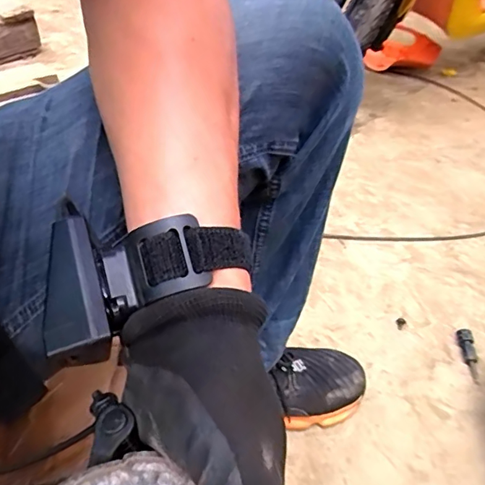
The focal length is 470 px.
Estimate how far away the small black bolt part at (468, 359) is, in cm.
69.1
